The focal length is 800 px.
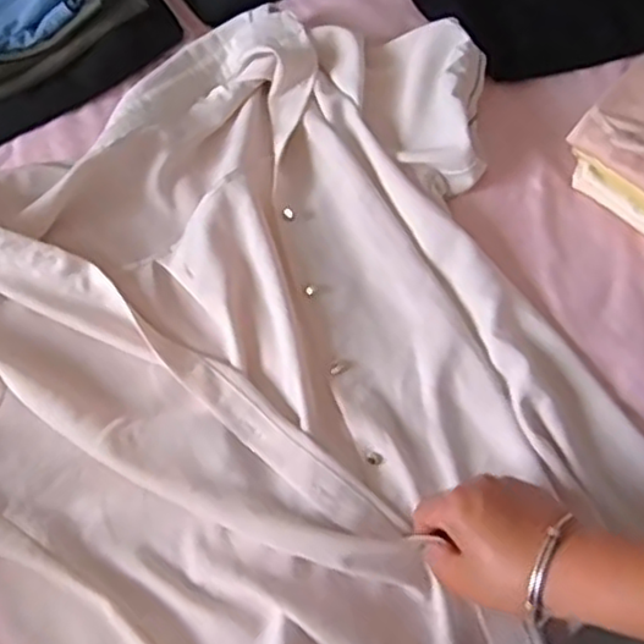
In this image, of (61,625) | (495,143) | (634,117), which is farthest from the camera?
(495,143)

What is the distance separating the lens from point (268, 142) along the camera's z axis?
70.9 centimetres

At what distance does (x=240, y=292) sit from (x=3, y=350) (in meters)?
0.185

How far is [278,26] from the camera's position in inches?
28.61

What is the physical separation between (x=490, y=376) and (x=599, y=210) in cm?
18.7

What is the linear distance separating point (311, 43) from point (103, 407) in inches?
14.76

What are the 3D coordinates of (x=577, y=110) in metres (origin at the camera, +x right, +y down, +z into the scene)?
(0.232, -0.192, 0.704)

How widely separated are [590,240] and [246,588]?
0.377 metres

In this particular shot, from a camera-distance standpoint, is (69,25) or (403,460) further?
(69,25)

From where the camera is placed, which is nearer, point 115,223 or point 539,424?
point 539,424

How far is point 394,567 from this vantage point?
566 millimetres

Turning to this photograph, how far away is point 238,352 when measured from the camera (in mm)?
626

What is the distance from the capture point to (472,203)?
67.5 centimetres

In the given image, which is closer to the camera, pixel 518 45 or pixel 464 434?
pixel 464 434

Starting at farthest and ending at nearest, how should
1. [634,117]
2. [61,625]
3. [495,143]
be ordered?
[495,143] > [634,117] > [61,625]

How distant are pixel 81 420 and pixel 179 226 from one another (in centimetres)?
18.4

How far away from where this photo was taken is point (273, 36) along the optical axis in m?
0.724

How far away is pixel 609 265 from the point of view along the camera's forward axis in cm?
64.2

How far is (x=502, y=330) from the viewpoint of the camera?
61.1 cm

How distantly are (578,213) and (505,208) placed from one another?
6.3 cm

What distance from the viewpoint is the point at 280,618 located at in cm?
53.8

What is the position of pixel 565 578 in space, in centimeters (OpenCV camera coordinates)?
(13.7, 14.1, 47.8)

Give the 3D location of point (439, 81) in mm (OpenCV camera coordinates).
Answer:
(105, -216, 692)
